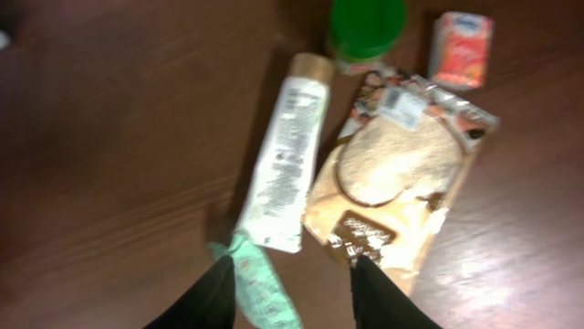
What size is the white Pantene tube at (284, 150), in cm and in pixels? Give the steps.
Actual span ≈ 21.1 cm
Endpoints: (266, 246), (303, 53)
Span in the image = √((303 - 266)² + (246 - 53)²) = 197 px
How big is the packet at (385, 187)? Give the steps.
Actual span ≈ 22.9 cm
Endpoints: (345, 265), (438, 87)
Span in the image = √((438 - 345)² + (265 - 87)²) = 201 px
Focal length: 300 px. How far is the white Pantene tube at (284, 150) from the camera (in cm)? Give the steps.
Distance from the camera = focal length · actual span / span in the image = 300 · 21.1 / 197 = 32.1 cm
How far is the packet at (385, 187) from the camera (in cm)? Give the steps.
Distance from the camera = focal length · actual span / span in the image = 300 · 22.9 / 201 = 34.2 cm
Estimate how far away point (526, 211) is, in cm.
34.5
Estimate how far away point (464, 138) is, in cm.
32.4
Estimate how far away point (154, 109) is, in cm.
36.1
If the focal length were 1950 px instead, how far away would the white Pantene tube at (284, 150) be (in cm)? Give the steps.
Distance from the camera = focal length · actual span / span in the image = 1950 · 21.1 / 197 = 208.9 cm
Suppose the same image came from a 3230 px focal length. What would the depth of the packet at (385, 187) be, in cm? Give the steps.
Distance from the camera = focal length · actual span / span in the image = 3230 · 22.9 / 201 = 368.0 cm
